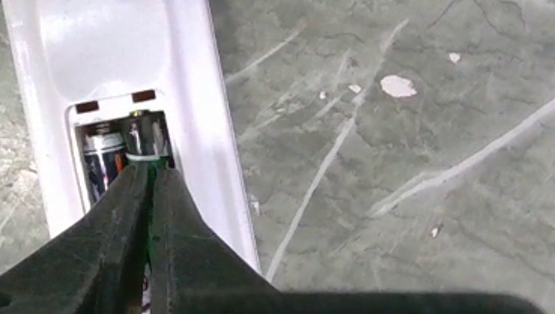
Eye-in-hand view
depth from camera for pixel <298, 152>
17.0 centimeters

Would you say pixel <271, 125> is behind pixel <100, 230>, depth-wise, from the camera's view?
yes

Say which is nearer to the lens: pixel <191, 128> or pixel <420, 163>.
pixel <191, 128>

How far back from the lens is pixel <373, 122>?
17.0 centimeters

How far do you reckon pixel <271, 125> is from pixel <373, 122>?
2.6 centimeters

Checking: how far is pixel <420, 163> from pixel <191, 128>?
6.0 centimeters

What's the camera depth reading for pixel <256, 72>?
16.7 centimeters

